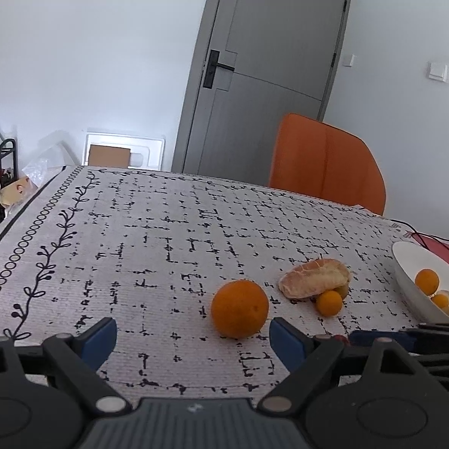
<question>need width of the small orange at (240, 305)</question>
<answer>Roughly 0.039 m.</answer>
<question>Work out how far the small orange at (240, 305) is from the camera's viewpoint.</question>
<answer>Roughly 0.182 m.</answer>
